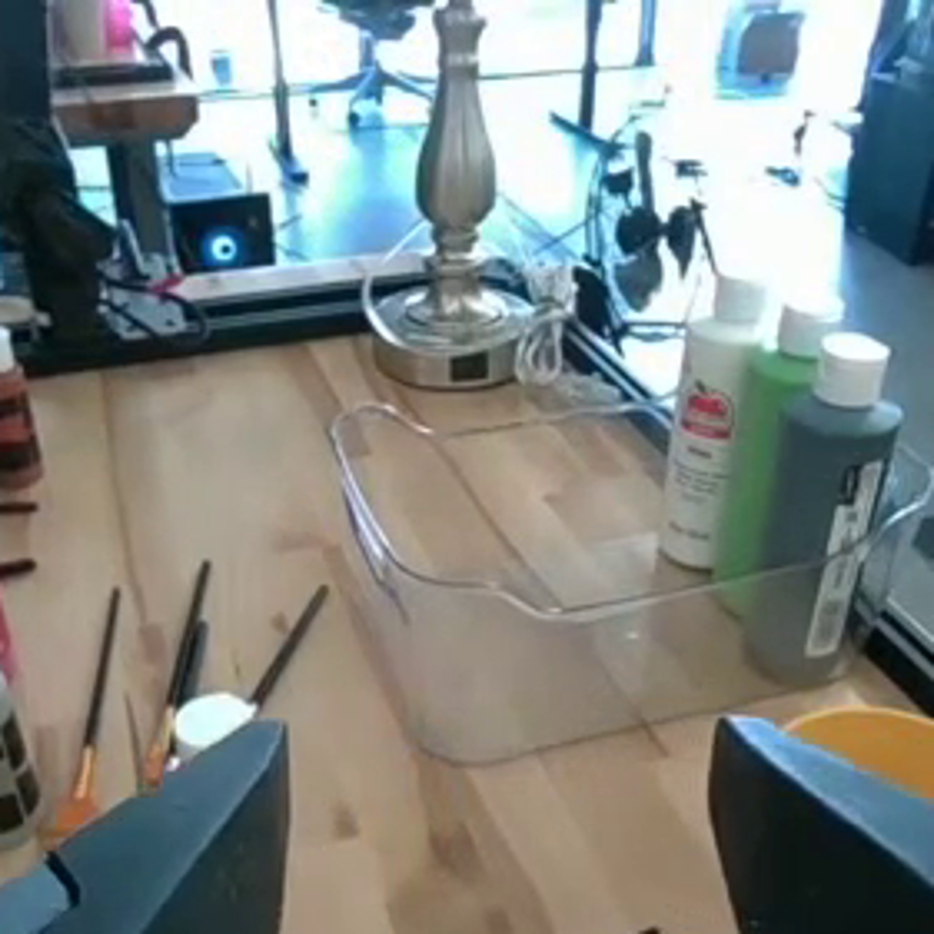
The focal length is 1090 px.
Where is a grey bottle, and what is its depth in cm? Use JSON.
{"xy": [832, 450], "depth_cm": 45.3}
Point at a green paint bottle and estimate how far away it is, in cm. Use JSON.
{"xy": [786, 367], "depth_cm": 48.9}
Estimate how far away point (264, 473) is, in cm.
70.2
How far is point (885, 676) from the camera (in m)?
0.527
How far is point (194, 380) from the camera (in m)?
0.825
